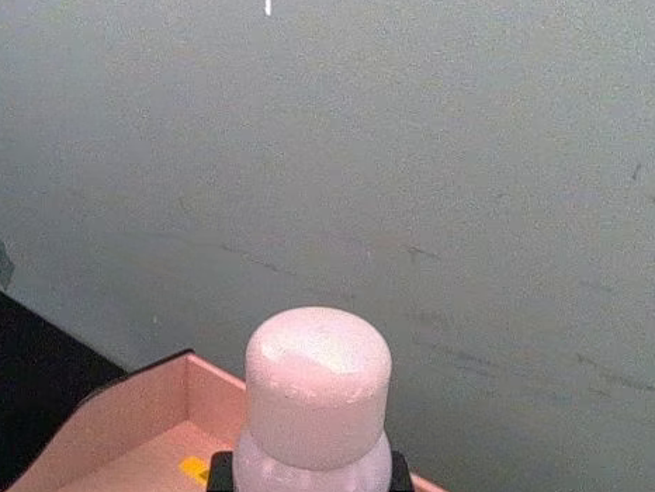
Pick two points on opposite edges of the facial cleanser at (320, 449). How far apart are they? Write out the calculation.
Physical size ≈ 3.9 cm
Opposite edges: (234, 449), (390, 449)
Size in pixels = 390 - 234 = 156 px
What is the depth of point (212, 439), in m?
0.39
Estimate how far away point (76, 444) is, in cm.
33.4
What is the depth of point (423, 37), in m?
0.31
